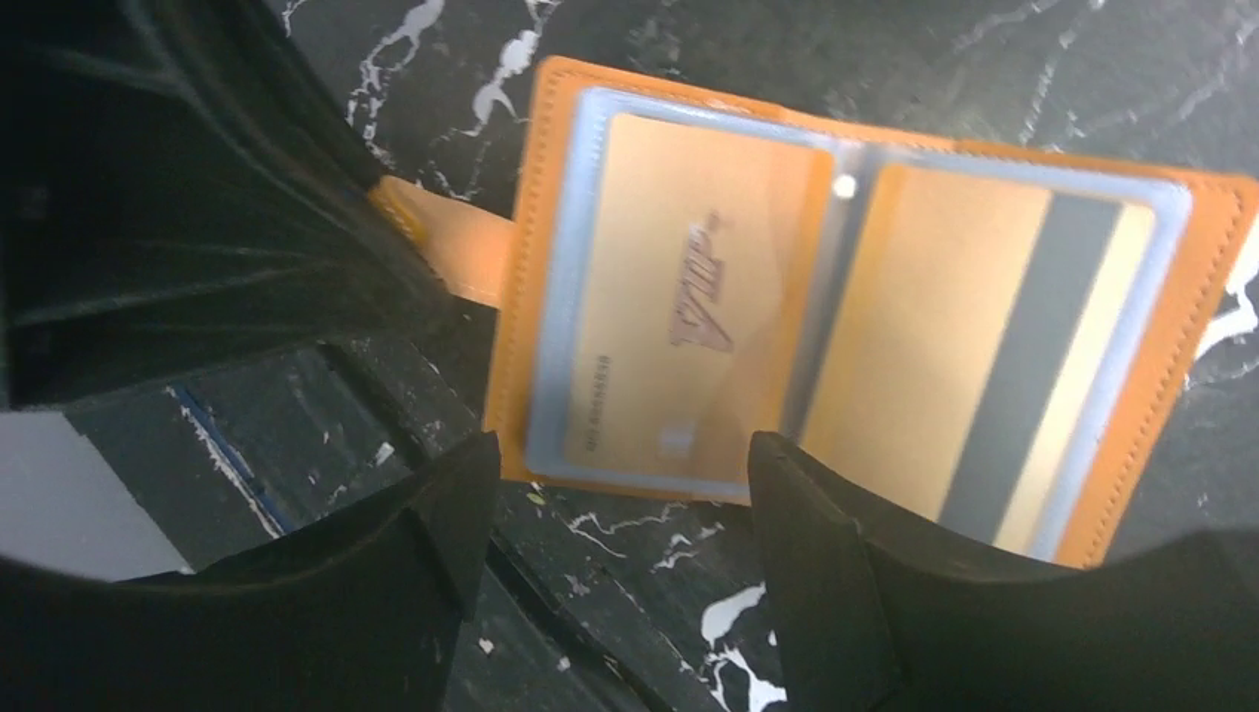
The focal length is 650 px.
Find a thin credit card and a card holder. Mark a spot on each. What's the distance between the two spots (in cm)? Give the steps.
Thin credit card: at (998, 260), depth ≈ 14.2 cm
Card holder: at (906, 297), depth ≈ 15.0 cm
Offset in the image plane ≈ 1.9 cm
Depth offset = 15.0 - 14.2 = 0.8 cm
Distance = sqrt(offset in the image plane^2 + depth offset^2) = sqrt(1.9^2 + 0.8^2) = 2.1 cm
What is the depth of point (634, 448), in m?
0.164
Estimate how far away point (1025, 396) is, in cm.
14.6
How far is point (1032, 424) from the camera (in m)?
0.146
